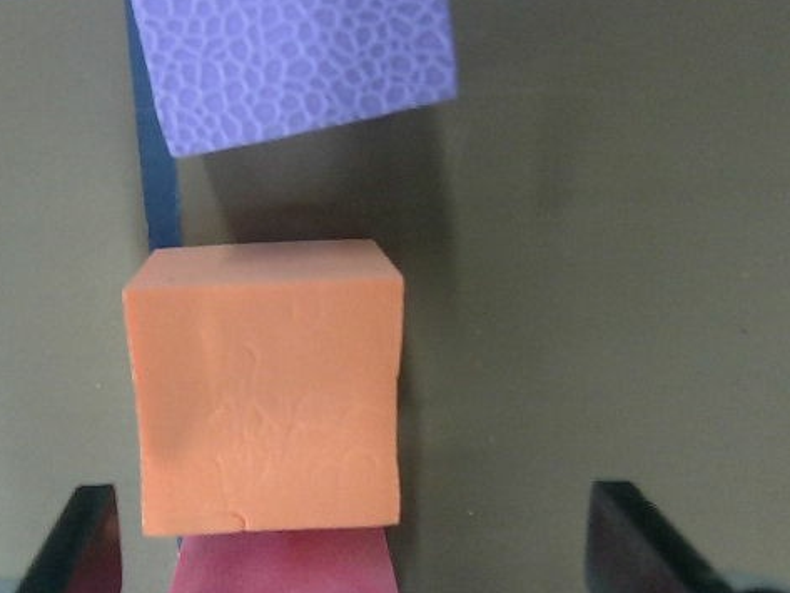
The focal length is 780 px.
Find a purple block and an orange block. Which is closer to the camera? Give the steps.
Purple block: at (288, 24), depth: about 15.0 cm
Orange block: at (266, 344), depth: about 17.3 cm
Comparison: 15.0 < 17.3
Closer to the camera: purple block
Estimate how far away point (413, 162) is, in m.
0.219
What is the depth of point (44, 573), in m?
0.112
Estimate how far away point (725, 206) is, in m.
0.222
